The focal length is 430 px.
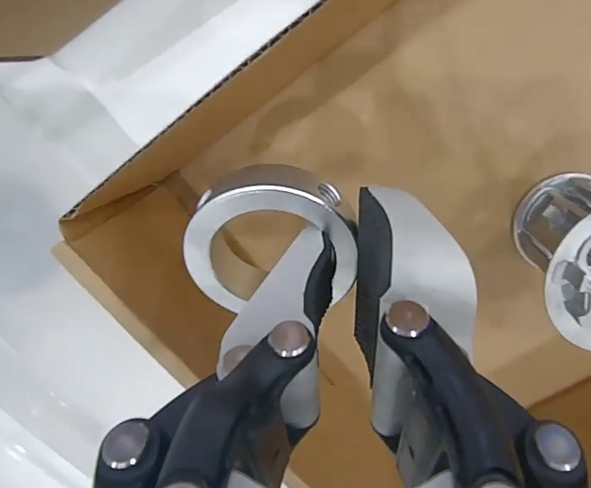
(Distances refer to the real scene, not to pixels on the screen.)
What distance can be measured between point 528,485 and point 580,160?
0.139 metres

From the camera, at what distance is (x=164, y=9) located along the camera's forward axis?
0.561ft

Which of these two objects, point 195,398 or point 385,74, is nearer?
point 195,398

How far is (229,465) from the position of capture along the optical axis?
2.81 inches

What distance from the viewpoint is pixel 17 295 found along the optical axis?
0.249m

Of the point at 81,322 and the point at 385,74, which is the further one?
the point at 81,322

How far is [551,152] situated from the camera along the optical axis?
158 millimetres

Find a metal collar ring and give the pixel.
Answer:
[259,183]

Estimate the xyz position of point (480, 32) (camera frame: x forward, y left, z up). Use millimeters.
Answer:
(147, -69, 78)

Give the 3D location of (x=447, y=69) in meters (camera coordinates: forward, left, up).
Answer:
(0.156, -0.059, 0.066)

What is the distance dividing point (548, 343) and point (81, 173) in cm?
22.9

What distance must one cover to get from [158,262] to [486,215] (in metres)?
0.132

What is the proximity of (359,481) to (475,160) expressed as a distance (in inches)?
5.75

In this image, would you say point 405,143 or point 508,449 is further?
point 405,143

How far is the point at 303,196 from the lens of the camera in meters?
0.113

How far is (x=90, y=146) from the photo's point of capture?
0.204 meters

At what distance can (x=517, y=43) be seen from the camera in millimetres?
146

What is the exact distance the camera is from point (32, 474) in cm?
30.8
